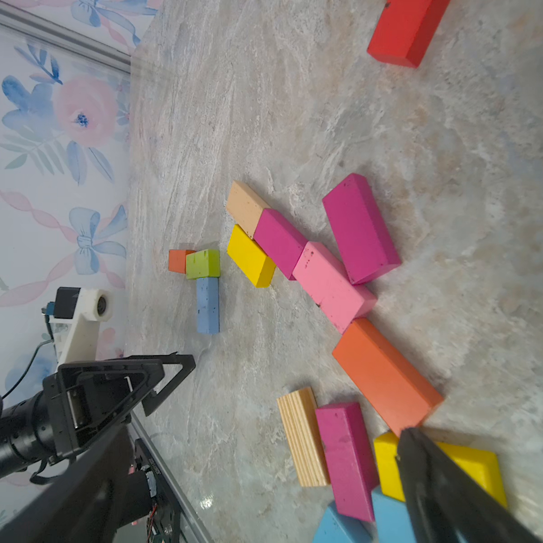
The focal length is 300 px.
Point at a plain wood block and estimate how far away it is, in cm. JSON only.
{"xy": [296, 404], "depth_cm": 23.2}
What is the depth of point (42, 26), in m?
0.60
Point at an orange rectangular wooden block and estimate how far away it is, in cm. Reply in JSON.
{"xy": [404, 398], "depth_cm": 16.5}
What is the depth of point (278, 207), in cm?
27.4
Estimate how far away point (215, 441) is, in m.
0.36
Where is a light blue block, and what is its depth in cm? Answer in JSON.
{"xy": [208, 283], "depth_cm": 34.7}
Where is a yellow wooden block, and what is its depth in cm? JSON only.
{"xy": [245, 251], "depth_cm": 29.1}
